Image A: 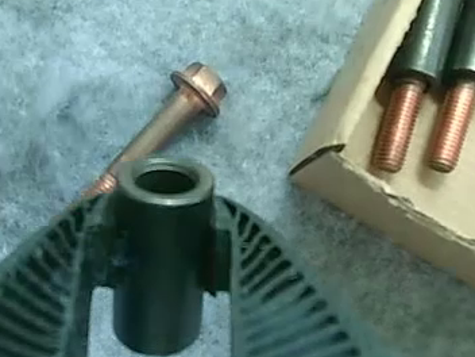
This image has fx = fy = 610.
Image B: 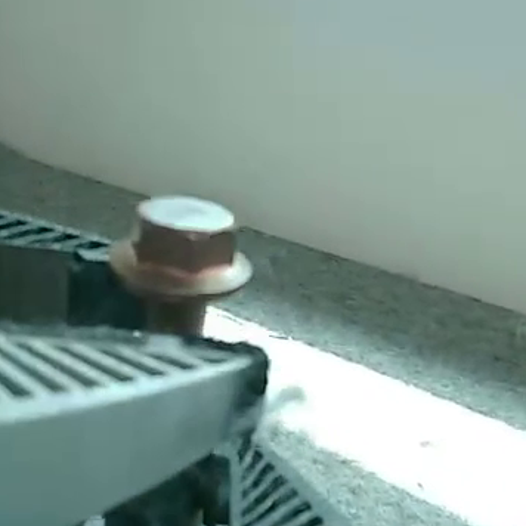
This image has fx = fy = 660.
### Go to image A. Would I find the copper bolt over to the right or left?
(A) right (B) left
(A)

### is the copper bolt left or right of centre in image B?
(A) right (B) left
(B)

